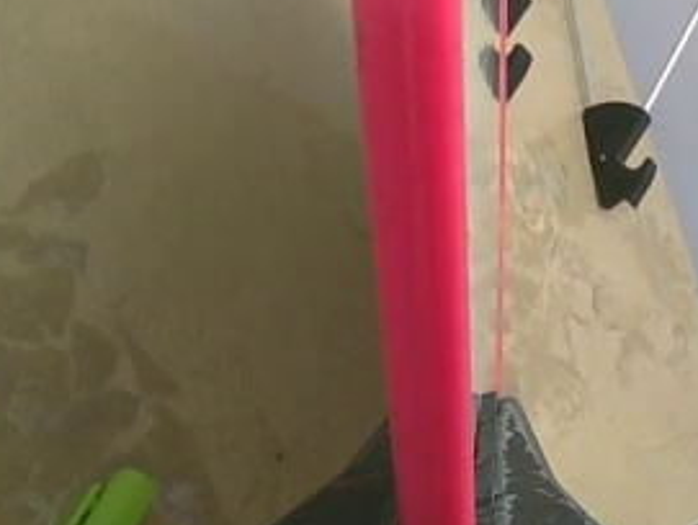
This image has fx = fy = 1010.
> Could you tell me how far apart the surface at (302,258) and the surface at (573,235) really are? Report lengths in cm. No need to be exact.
24 centimetres.
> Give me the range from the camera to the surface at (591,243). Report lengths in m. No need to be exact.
0.57 metres.
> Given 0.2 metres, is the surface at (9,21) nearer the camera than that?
No.
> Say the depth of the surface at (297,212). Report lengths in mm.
359 millimetres.
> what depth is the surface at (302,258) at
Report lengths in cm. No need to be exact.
35 centimetres.
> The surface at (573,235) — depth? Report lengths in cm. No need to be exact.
55 centimetres.
